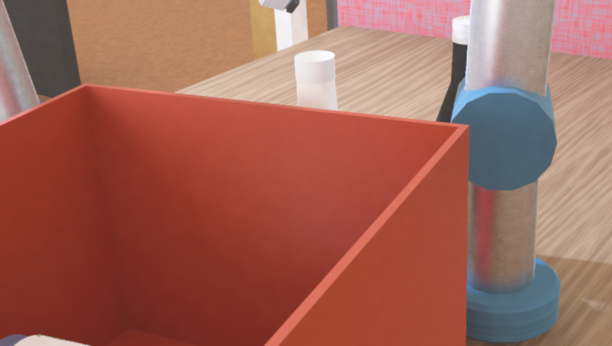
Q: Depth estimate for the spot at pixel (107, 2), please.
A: 4.98 metres
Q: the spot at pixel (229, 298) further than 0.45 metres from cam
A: yes
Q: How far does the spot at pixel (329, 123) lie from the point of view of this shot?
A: 0.57 metres
